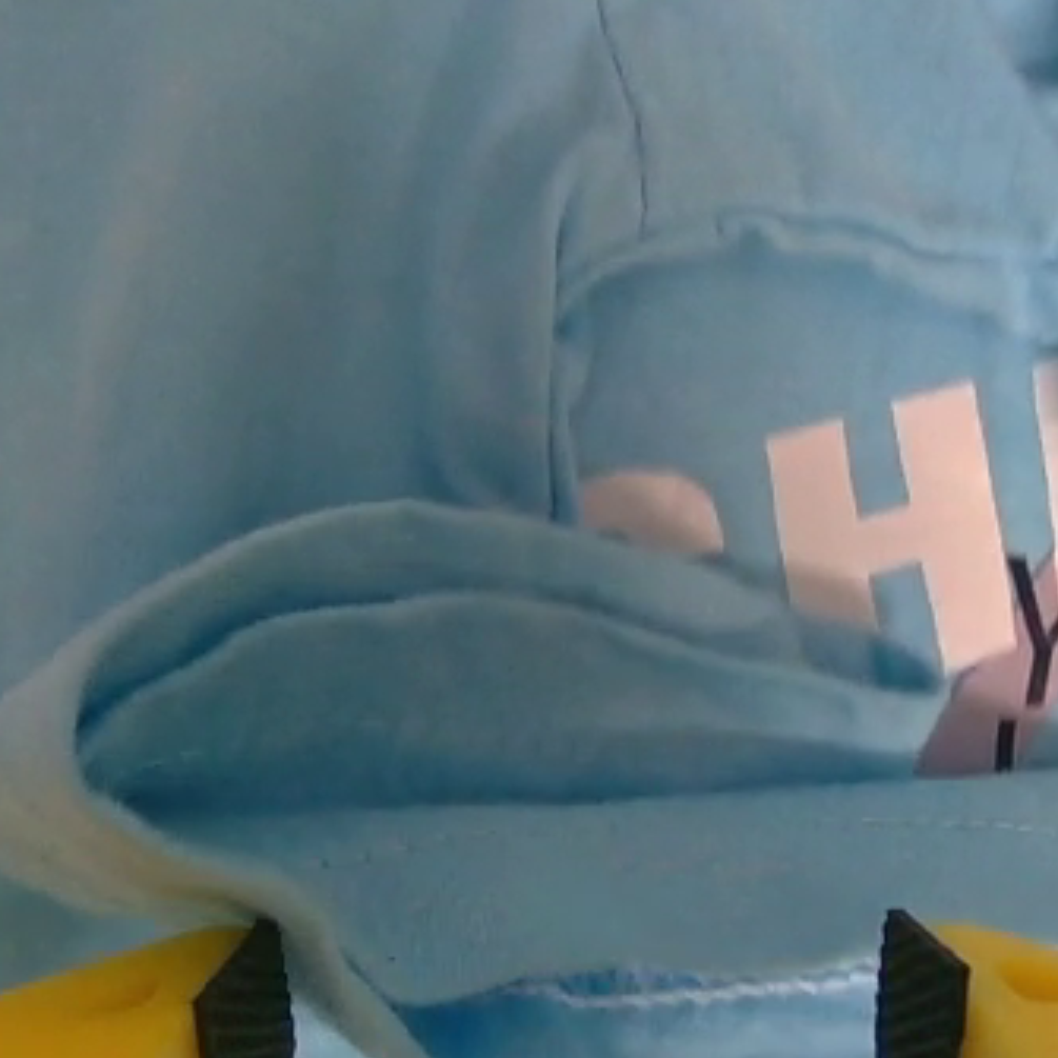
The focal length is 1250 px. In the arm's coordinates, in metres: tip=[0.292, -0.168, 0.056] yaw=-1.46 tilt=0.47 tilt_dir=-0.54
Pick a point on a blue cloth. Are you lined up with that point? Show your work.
Blue cloth: at (737, 361)
Spot straight below the gripper: (507, 880)
Error right in the image ≈ 0.029 m
Error up in the image ≈ 0.048 m
Image right, in the arm's axes = (cos(yaw), sin(yaw)) = (cos(-1.46), sin(-1.46)) = (0.111, -0.994)
Image up, in the arm's axes = (-sin(yaw), cos(yaw)) = (0.994, 0.111)
Move = error right · image right + error up · image up = 0.029 · (0.111, -0.994) + 0.048 · (0.994, 0.111) = (0.051, -0.023) m
Target = tip + move = (0.292, -0.168) + (0.051, -0.023) = (0.343, -0.191) m
Distance to move = √(0.051² + (-0.023)²) = 0.056 m
Lined up (within 0.02 m)? 0.056 ≥ 0.02, so no
